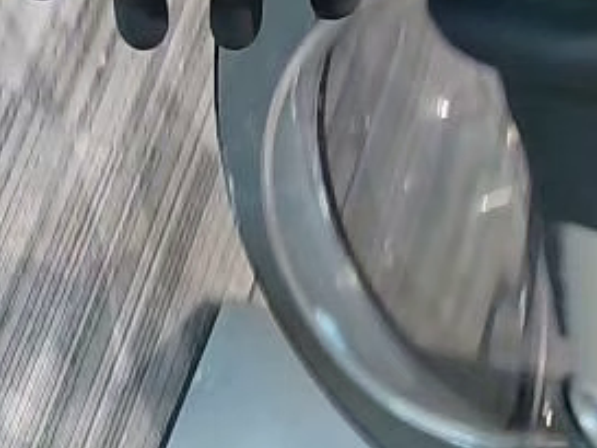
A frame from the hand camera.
Give the depth of the surface at [558, 379] relative to the camera.
(1) 13.8 inches
(2) 9.7 inches
(3) 4.8 inches
(4) 6.8 inches
(1) 13.8 inches

What's the range from the camera to the surface at [442, 7]?
(1) 5.6 inches
(2) 2.9 inches
(2) 2.9 inches

What distance is there between the surface at [510, 84] and the surface at [558, 379]?
(1) 8.5 inches
(2) 12.1 inches
(2) 12.1 inches

